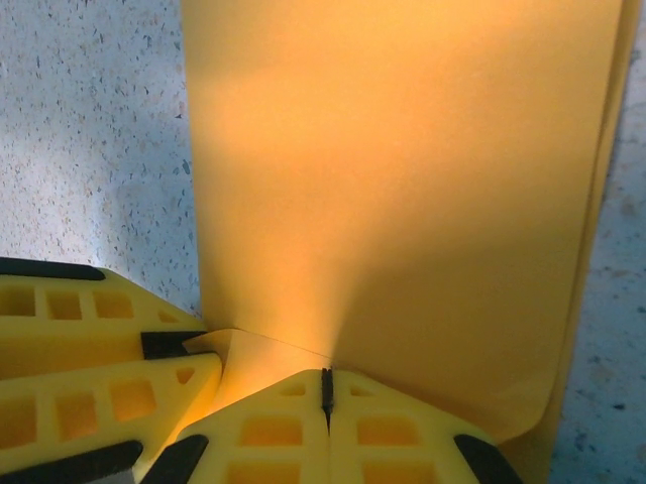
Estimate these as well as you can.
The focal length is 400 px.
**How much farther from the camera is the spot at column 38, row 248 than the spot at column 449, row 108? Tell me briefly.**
The spot at column 38, row 248 sits 15.8 cm further back.

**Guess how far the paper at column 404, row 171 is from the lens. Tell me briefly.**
About 7.7 cm.

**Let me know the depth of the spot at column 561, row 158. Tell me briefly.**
It's roughly 6.0 cm from the lens.

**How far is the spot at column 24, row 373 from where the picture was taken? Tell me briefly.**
The spot at column 24, row 373 sits about 9.1 cm away.

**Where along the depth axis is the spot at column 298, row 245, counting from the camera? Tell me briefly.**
The camera is 9.7 cm from the spot at column 298, row 245.

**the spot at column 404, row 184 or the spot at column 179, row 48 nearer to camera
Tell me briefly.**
That would be the spot at column 404, row 184.

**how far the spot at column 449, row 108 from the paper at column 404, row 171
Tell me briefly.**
1.4 cm

